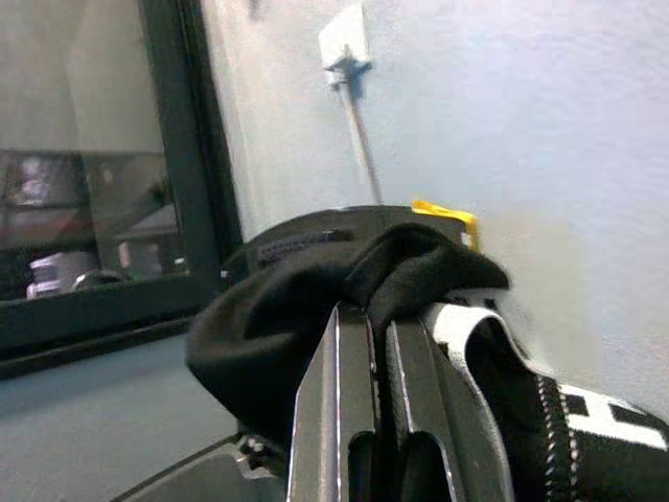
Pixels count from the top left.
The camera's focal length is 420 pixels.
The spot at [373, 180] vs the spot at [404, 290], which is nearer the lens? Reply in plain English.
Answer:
Looking at the spot at [373, 180] and the spot at [404, 290], what sits nearer the lens is the spot at [404, 290].
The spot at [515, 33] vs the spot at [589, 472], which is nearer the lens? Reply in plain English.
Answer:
Looking at the spot at [515, 33] and the spot at [589, 472], what sits nearer the lens is the spot at [589, 472].
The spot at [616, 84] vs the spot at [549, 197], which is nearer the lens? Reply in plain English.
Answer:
Looking at the spot at [616, 84] and the spot at [549, 197], what sits nearer the lens is the spot at [616, 84].
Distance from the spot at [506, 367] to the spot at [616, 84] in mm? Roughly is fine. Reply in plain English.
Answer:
Going straight from the spot at [616, 84] to the spot at [506, 367] covers 321 mm.
